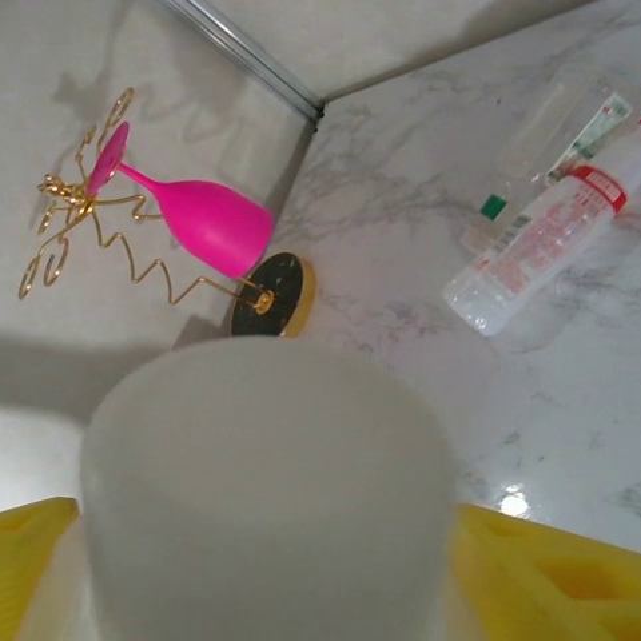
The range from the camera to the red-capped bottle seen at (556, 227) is 384 millimetres.
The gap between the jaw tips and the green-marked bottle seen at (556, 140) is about 443 millimetres.
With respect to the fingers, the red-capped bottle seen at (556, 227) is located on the right.
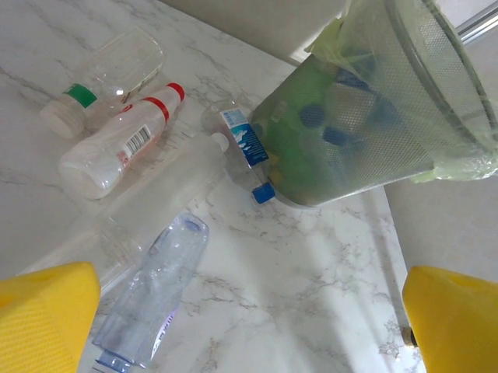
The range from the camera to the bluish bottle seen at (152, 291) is 340 millimetres.
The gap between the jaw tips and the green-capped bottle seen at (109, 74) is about 337 millimetres.
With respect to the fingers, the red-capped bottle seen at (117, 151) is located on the left.
